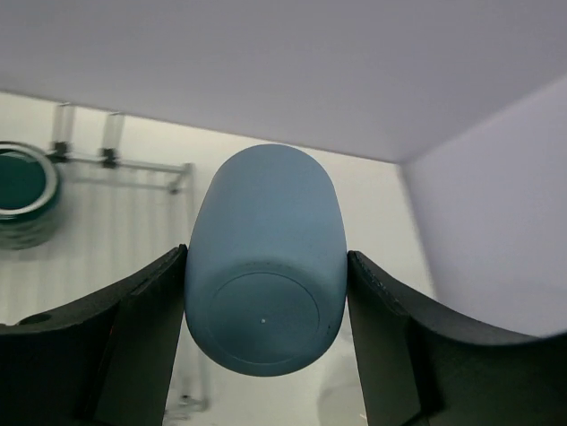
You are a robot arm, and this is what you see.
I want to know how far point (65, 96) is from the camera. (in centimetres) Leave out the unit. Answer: 48.2
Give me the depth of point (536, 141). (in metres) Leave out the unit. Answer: 0.688
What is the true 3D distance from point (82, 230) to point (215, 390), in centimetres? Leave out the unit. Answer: 27.7
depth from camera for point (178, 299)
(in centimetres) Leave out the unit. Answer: 12.7
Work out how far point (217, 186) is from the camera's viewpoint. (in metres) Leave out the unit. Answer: 0.146
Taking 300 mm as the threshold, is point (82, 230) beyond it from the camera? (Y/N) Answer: Y
